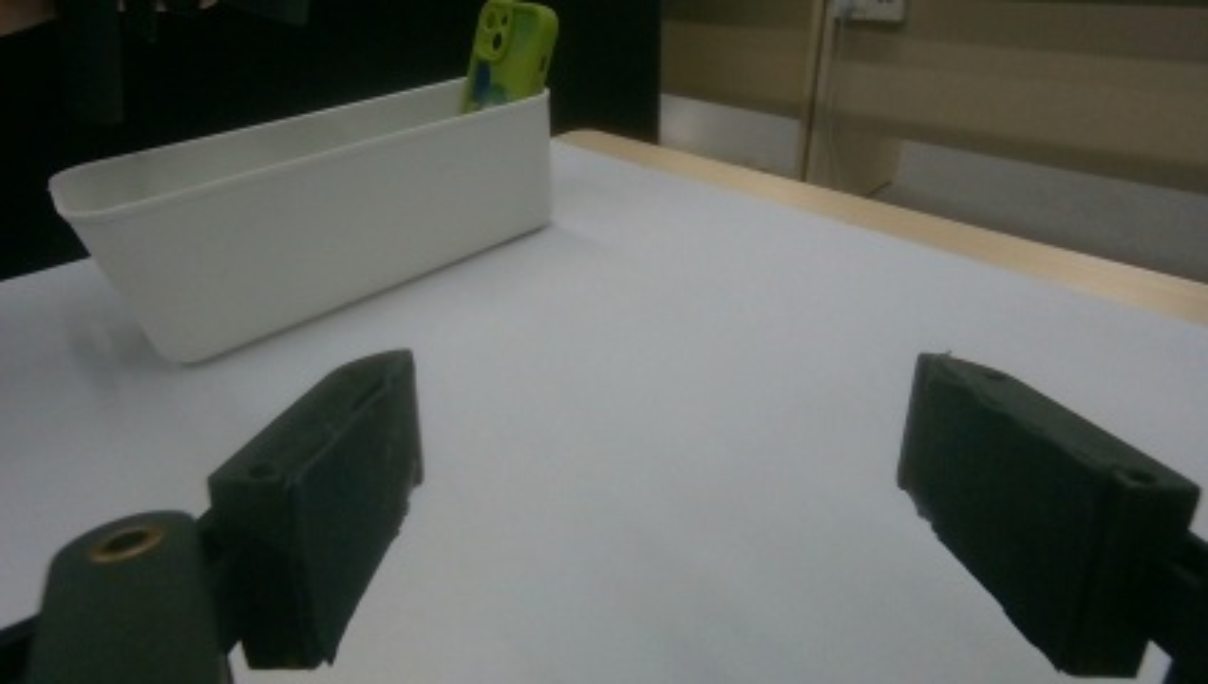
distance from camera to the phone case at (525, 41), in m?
Its depth is about 0.412 m.
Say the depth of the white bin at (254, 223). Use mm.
Maybe 322 mm.
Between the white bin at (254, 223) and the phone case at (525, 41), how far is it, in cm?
21.1 cm
